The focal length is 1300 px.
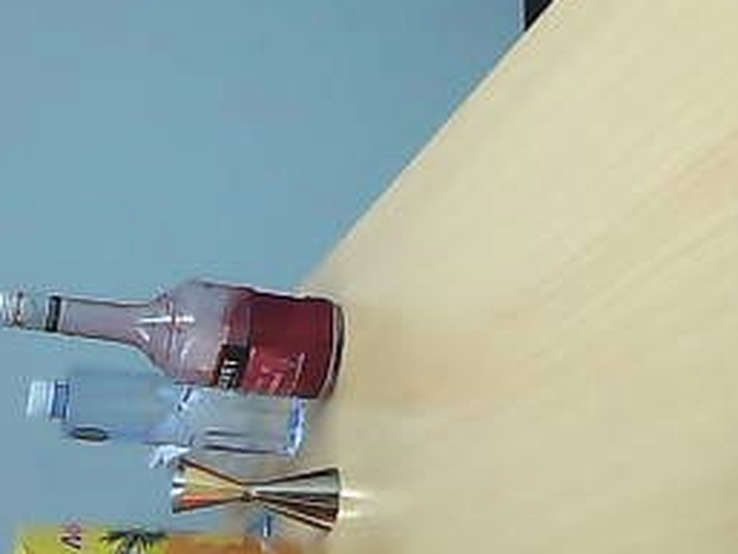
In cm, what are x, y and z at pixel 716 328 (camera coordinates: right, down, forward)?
(15.2, 2.3, 56.1)

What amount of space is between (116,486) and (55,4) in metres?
0.86

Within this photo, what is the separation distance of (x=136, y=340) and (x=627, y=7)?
0.56 meters

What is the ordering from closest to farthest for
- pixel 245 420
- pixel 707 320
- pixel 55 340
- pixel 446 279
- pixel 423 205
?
pixel 707 320 → pixel 446 279 → pixel 423 205 → pixel 245 420 → pixel 55 340

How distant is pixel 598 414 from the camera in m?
0.66

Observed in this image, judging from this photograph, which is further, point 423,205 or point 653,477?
point 423,205

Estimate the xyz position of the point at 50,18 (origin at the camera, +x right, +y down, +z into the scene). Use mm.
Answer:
(-557, -455, 2330)

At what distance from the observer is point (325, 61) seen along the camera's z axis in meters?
2.51

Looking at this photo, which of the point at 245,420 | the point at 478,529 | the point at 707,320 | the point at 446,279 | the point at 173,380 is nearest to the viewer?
the point at 707,320

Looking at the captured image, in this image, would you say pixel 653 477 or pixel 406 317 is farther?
pixel 406 317

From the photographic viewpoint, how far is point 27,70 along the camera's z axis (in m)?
2.28

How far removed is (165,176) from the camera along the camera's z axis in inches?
90.77

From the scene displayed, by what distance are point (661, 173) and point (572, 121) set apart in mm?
117

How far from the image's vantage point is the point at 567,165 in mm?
733

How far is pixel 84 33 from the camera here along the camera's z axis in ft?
7.70

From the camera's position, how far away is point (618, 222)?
662mm

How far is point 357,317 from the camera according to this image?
1.09m

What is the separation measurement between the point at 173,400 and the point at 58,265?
1.06m

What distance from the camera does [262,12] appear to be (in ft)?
8.20

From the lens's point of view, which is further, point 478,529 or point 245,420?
point 245,420

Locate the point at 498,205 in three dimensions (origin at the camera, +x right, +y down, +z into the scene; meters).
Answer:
(0.082, -0.045, 0.821)

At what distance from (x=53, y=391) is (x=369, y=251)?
30.3 cm

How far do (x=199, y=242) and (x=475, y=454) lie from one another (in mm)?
1538
